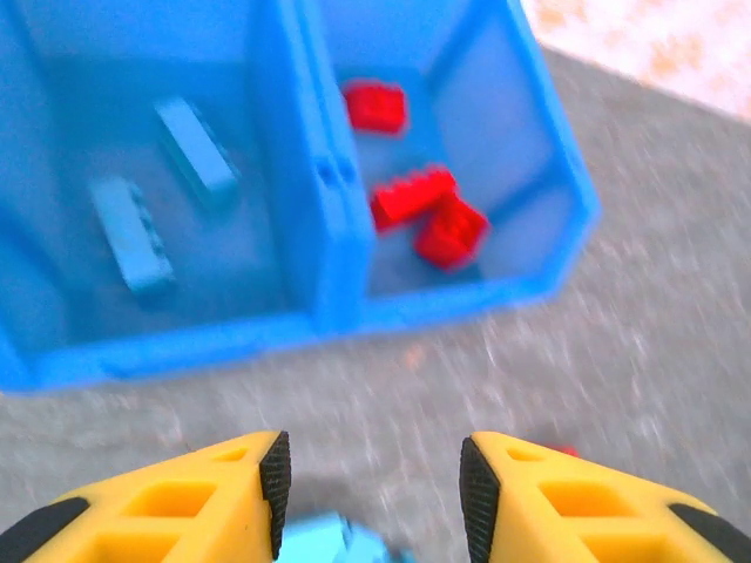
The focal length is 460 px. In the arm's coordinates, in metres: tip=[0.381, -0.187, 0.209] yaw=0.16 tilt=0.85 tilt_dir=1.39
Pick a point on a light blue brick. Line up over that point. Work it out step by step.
Light blue brick: pixel (335, 543)
Where the gripper would land: (258, 447)
Offset right in the picture ~ 0.040 m
Offset up in the picture ~ -0.048 m
Picture right, in the arm's axes = (cos(yaw), sin(yaw)) = (cos(0.16), sin(0.16)) = (0.987, 0.159)
Picture up, in the arm's axes = (-sin(yaw), cos(yaw)) = (-0.159, 0.987)
Move = offset right * picture right + offset up * picture up = 0.040 * (0.987, 0.159) + (-0.048) * (-0.159, 0.987) = (0.047, -0.041) m
Target = tip + move = (0.381, -0.187) + (0.047, -0.041) = (0.428, -0.228) m
Distance to move = sqrt(0.047**2 + (-0.041)**2) = 0.062 m
Lined up before moving (within 0.02 m)? 0.062 >= 0.02, so no
